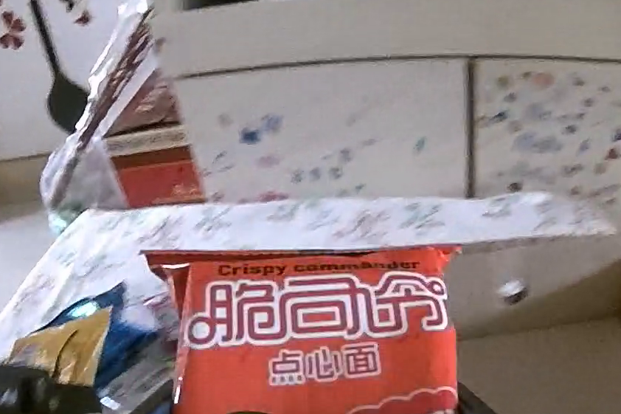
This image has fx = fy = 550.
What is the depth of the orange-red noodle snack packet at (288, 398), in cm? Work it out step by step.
Physical span ≈ 6.2 cm
Opposite edges: (173, 402), (457, 394)
Span in pixels = √((457 - 173)² + (402 - 394)²) = 284 px
Depth = focal length · physical span / span in pixels = 550 · 6.2 / 284 = 12.0 cm
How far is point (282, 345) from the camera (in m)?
0.12
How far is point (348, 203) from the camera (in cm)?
52.0
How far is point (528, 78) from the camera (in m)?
0.42
